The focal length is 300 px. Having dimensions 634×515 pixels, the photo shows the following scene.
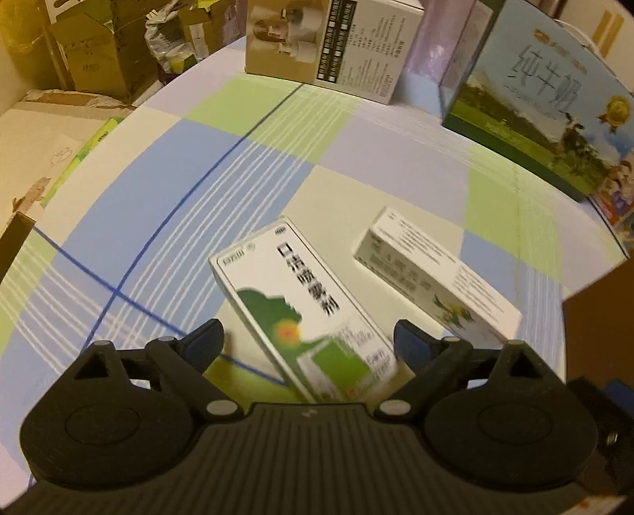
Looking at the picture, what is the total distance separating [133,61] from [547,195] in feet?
3.457

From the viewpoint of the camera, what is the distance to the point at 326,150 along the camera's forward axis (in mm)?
258

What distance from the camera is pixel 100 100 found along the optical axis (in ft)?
2.163

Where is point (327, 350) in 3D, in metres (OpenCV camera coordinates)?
(0.009, 0.050, 0.146)

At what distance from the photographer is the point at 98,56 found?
21.88 inches

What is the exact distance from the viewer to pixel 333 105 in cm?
29.5

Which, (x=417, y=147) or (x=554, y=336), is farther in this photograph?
(x=417, y=147)

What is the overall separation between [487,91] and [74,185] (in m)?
0.435

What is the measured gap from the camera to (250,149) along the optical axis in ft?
0.807

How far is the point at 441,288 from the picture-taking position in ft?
0.550

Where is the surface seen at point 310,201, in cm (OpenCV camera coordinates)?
(0.0, -4.0, 22.8)

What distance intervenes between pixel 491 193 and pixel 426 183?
0.282 ft

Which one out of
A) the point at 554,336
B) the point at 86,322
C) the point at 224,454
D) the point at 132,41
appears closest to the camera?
the point at 224,454

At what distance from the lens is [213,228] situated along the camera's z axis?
0.673 feet

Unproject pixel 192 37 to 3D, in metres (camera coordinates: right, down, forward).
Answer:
(-0.326, -0.600, 0.615)

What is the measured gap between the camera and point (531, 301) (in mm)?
214

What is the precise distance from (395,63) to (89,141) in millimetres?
588

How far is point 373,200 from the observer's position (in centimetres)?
23.9

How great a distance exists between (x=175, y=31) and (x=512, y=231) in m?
0.943

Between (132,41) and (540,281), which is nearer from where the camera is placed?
(540,281)

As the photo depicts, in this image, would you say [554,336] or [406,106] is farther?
[406,106]

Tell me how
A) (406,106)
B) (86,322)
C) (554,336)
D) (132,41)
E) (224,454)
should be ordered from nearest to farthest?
1. (224,454)
2. (86,322)
3. (554,336)
4. (406,106)
5. (132,41)

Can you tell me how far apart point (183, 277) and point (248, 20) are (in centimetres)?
27.3
